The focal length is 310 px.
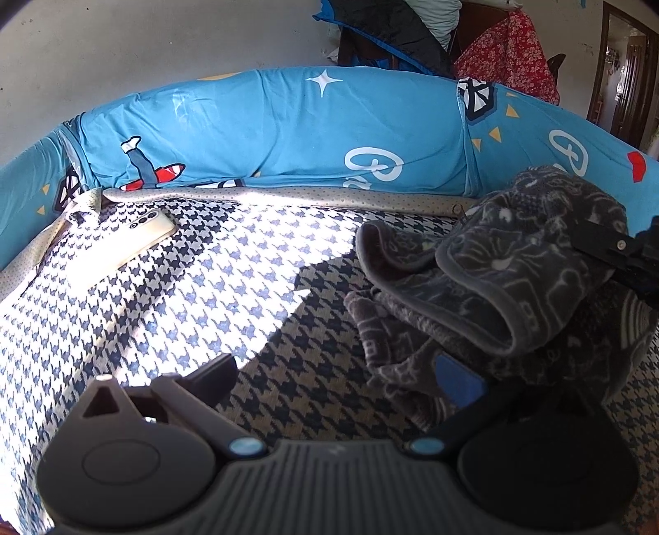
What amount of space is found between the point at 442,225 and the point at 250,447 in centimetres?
35.9

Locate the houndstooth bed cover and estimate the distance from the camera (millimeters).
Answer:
[164,296], 284 millimeters

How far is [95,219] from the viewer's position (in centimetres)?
37.0

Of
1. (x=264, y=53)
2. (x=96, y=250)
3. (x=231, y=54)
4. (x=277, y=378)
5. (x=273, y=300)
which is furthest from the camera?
(x=264, y=53)

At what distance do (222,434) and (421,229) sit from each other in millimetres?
336

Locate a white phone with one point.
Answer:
(123, 243)

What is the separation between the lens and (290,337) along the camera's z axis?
10.25 inches

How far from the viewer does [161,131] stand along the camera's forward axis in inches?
15.35

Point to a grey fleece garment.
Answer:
(514,271)

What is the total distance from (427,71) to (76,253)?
1232 mm

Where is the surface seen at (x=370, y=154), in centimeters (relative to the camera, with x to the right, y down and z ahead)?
(4.5, -17.3, 38.3)

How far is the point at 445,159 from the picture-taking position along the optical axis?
0.367 metres

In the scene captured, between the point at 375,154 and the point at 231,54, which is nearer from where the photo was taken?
the point at 375,154

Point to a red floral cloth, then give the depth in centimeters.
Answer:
(506,61), 76.3 centimeters

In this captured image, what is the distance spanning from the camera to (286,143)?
15.22 inches

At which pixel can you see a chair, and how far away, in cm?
[365,52], 105.2 cm

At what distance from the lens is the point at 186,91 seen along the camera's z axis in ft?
1.185

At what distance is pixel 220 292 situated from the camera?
292mm

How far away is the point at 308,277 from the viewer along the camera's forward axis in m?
0.305

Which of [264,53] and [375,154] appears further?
[264,53]

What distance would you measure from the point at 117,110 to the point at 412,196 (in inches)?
20.38

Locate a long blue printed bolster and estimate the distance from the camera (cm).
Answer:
(288, 131), 37.8 cm

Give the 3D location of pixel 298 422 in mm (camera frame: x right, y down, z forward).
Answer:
(-28, 102, 210)
